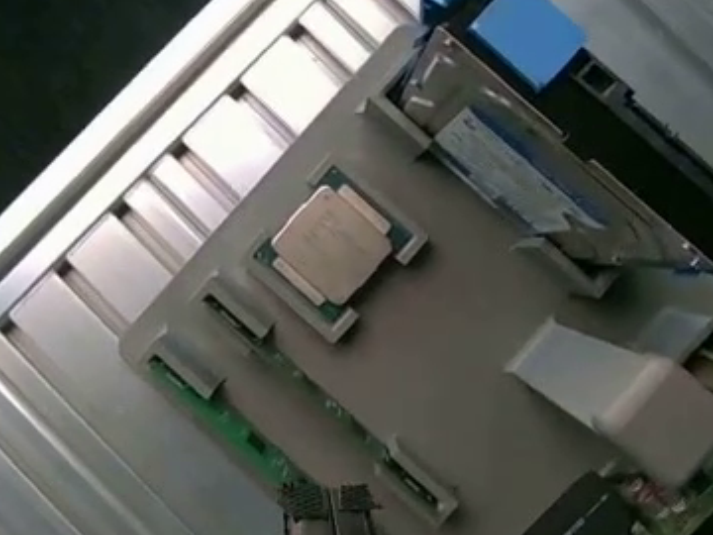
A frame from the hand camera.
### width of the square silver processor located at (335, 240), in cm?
approx. 4.5 centimetres

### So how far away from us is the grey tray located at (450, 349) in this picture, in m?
approx. 0.357 metres

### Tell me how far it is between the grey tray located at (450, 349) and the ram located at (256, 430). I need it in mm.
approx. 96 millimetres

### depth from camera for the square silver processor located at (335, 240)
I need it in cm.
approx. 34.8 centimetres

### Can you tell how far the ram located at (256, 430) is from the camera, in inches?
approx. 14.1 inches

